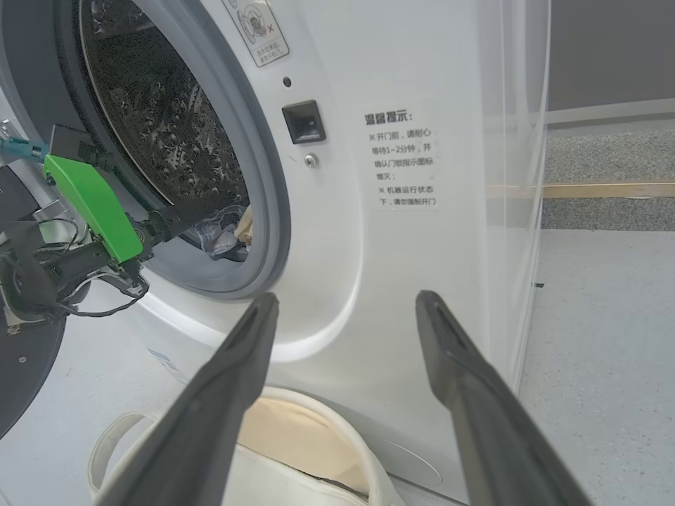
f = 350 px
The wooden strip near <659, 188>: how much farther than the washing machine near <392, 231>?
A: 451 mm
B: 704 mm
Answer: A
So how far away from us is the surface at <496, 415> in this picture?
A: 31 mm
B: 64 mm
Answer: B
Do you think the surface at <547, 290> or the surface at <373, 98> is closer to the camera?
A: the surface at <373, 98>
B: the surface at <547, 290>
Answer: A
